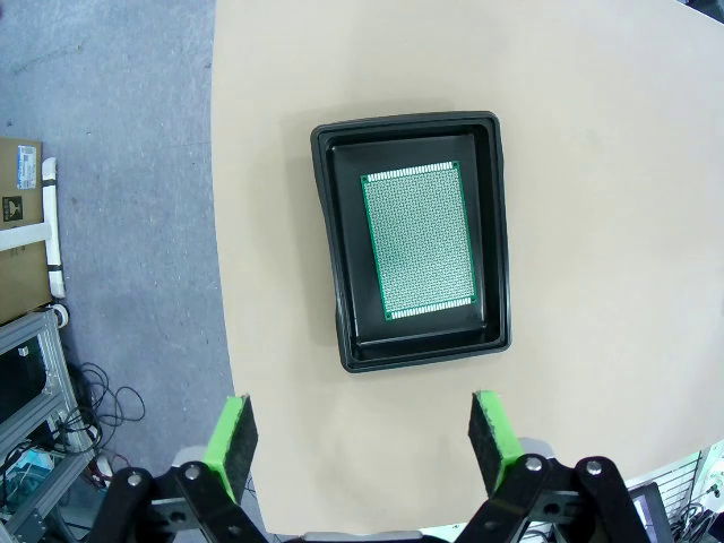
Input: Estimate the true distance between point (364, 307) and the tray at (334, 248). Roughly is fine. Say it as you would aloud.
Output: six centimetres
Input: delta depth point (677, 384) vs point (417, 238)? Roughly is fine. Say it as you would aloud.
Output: five centimetres
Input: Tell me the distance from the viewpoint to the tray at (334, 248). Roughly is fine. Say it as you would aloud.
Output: thirty centimetres
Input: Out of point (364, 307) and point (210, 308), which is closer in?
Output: point (364, 307)
